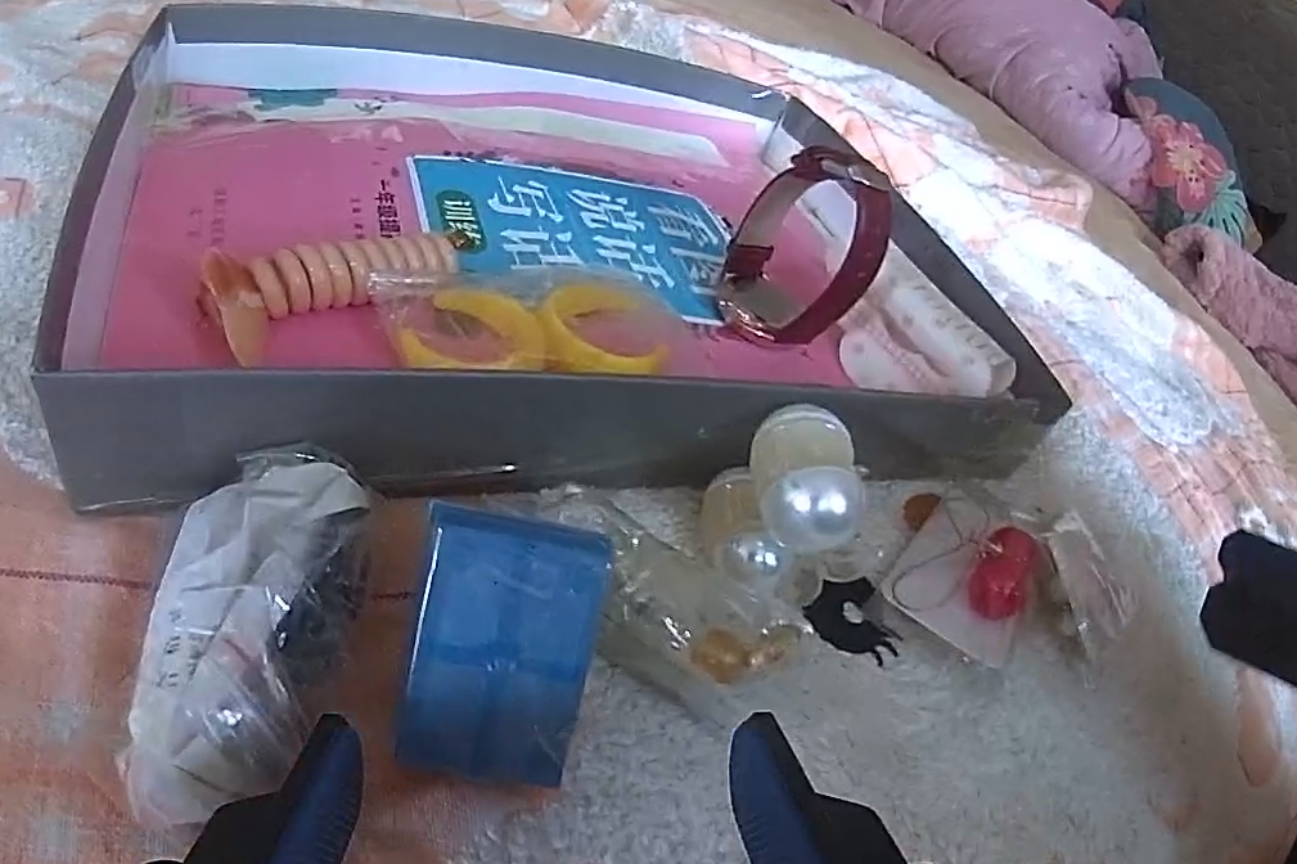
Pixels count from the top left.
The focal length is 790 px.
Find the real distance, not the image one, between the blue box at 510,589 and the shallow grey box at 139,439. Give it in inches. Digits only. 3.0
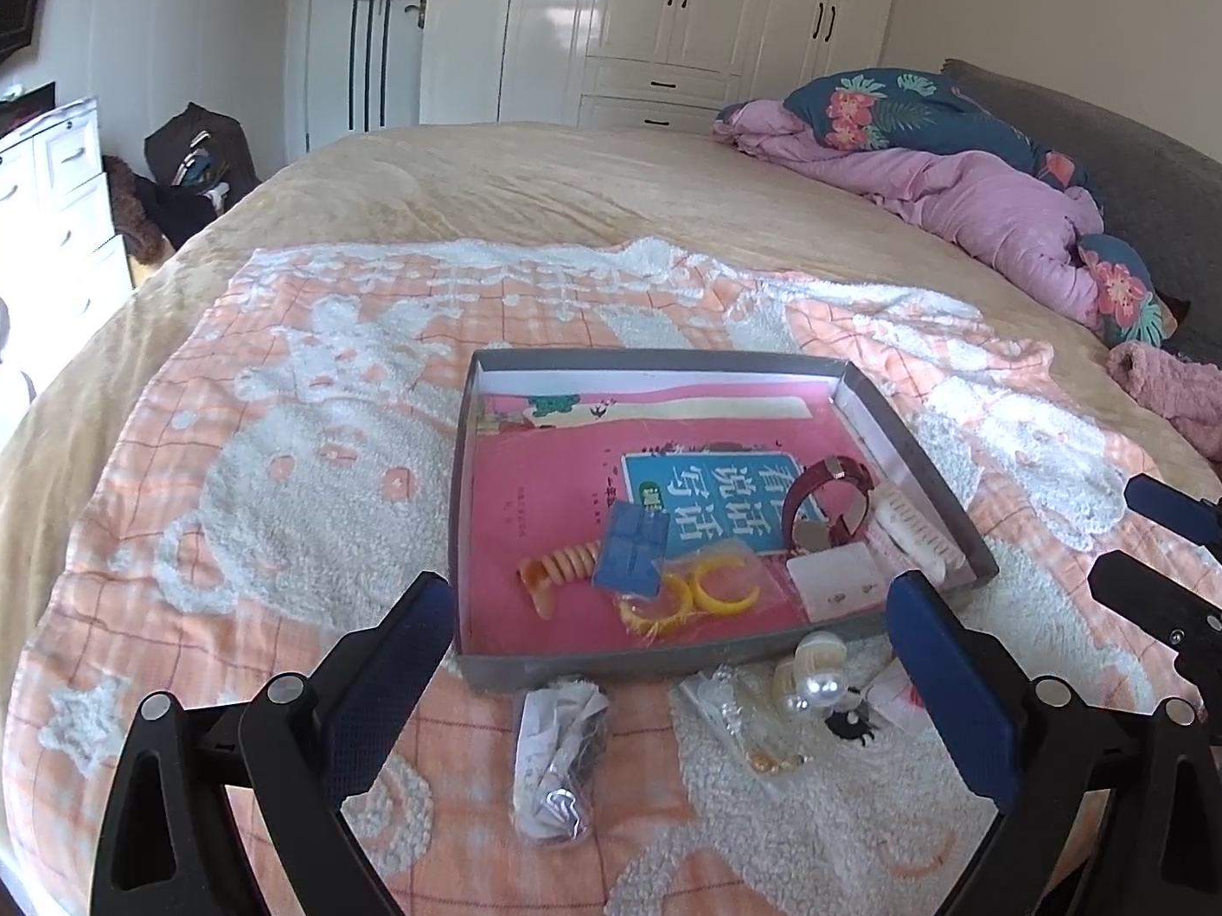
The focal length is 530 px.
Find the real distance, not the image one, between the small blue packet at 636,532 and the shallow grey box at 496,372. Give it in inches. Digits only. 7.0
